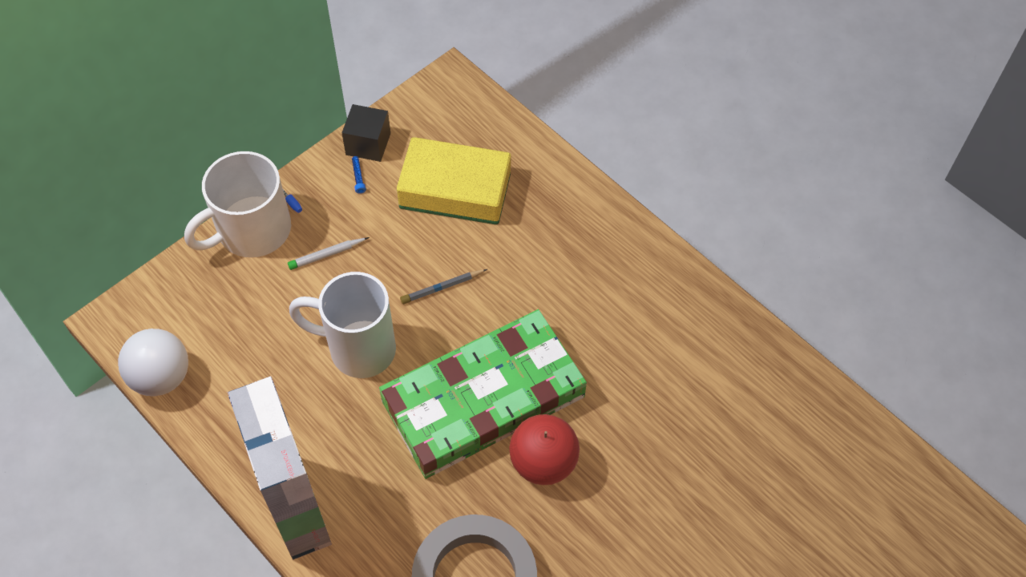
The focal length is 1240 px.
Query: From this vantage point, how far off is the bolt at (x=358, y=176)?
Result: I'd estimate 136.7 centimeters.
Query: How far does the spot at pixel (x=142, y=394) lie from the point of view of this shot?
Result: It's 121.7 centimeters away.
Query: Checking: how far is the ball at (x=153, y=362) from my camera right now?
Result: The camera is 119.1 centimeters from the ball at (x=153, y=362).
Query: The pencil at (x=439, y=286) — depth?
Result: About 129.8 centimeters.
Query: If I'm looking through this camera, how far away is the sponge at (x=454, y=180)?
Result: 133.0 centimeters or so.
